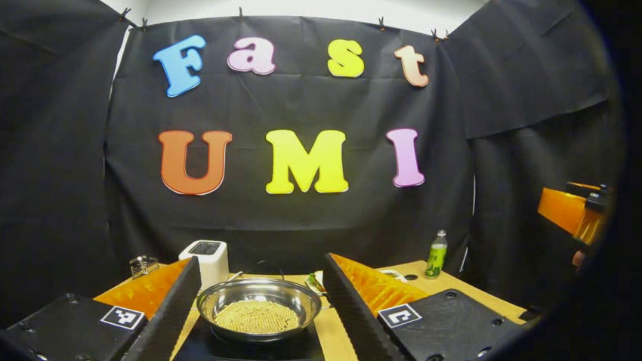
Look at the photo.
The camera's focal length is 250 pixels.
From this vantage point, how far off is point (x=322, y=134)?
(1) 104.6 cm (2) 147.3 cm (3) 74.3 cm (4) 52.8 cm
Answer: 1
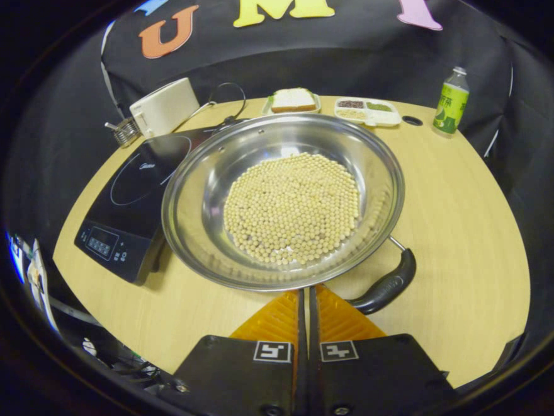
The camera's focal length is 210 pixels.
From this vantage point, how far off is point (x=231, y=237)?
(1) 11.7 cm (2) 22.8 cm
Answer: 2
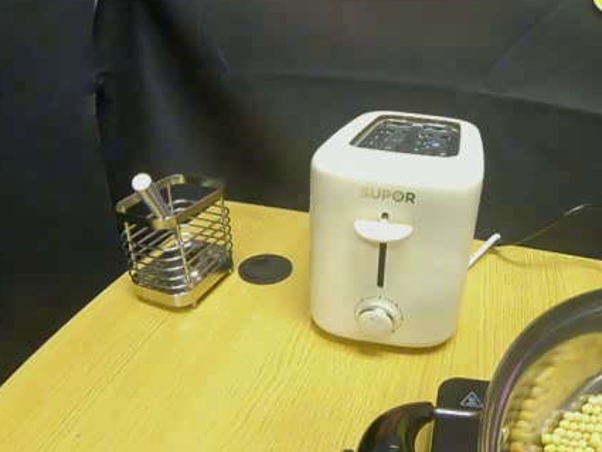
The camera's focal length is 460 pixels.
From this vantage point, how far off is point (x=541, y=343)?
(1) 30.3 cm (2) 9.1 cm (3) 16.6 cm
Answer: 3
